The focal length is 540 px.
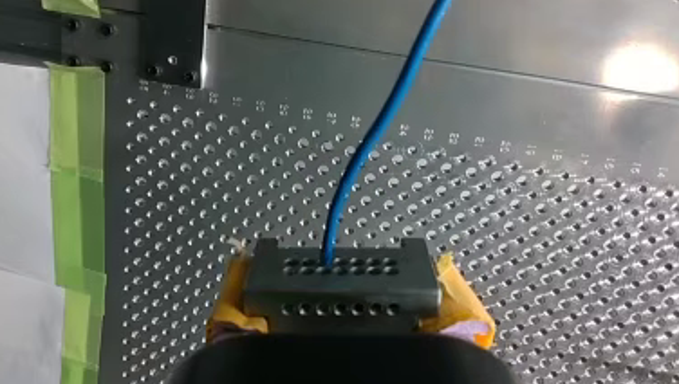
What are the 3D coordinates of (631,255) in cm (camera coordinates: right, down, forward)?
(23.7, 5.1, 44.7)

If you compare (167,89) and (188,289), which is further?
(188,289)

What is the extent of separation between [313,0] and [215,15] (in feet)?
0.258

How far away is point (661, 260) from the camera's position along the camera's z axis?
44.5 centimetres

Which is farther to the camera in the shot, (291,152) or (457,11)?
(291,152)

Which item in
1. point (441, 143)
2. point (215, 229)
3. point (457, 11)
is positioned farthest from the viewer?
point (215, 229)

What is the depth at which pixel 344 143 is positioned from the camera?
1.471 feet

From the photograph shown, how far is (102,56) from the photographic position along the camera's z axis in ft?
1.481

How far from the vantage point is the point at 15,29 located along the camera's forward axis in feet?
1.510

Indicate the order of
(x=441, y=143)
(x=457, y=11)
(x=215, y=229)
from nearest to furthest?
(x=457, y=11)
(x=441, y=143)
(x=215, y=229)

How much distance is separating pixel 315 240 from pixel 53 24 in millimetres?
284

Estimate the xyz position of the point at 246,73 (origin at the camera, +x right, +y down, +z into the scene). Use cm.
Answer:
(-7.5, -9.6, 44.0)

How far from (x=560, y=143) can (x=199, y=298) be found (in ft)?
1.131

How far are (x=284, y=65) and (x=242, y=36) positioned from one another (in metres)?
0.039

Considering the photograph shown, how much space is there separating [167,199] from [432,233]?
23.6 cm

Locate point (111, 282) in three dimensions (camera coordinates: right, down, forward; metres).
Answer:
(-0.219, 0.087, 0.519)

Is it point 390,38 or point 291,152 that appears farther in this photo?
point 291,152

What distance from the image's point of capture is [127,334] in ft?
1.757

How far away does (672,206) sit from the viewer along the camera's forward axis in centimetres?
43.2

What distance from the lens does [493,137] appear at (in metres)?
0.432

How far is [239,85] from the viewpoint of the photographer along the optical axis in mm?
445

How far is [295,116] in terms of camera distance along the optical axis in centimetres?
44.7

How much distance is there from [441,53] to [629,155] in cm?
16.5
